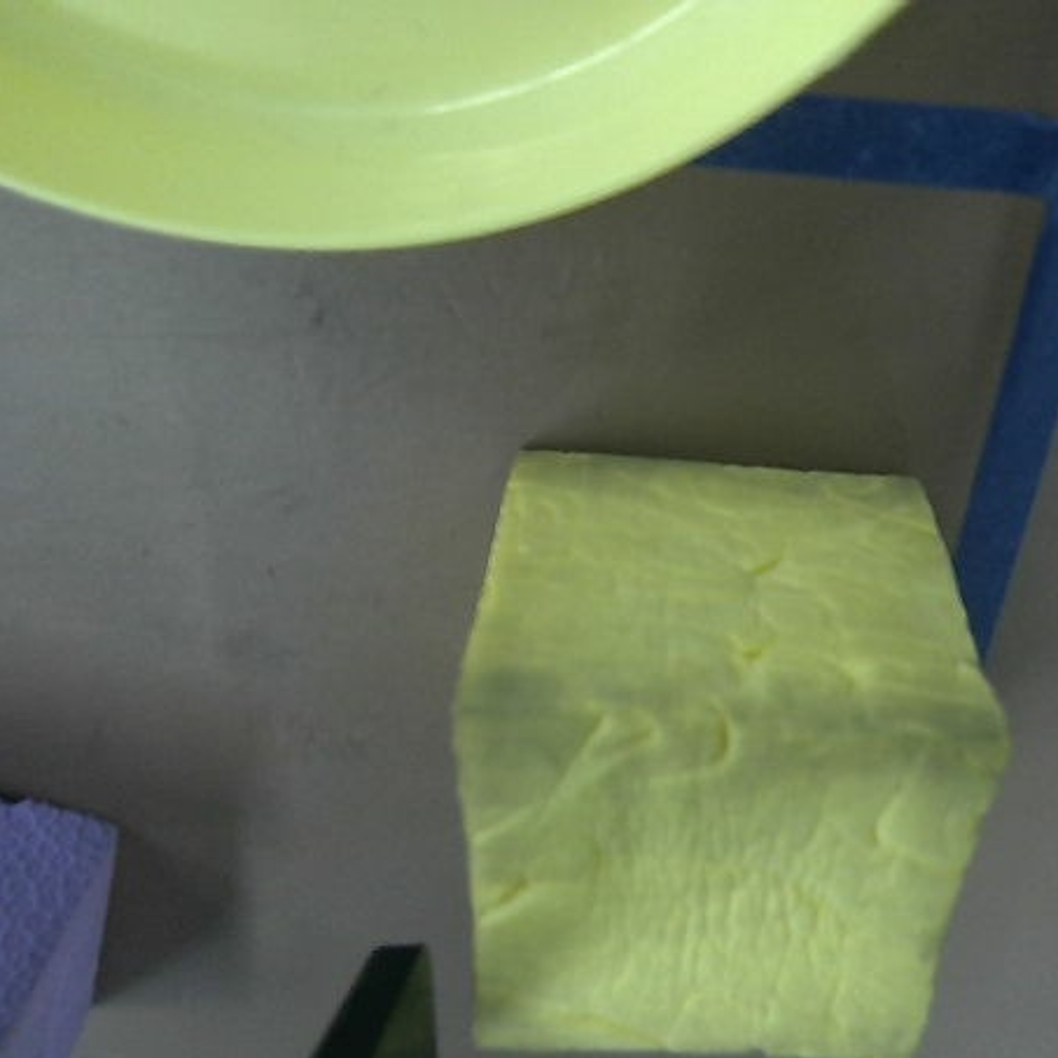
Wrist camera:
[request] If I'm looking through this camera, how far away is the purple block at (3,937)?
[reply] 18.0 cm
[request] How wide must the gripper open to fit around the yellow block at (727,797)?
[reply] 6.1 cm
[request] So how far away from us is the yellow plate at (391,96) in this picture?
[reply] 12.9 cm
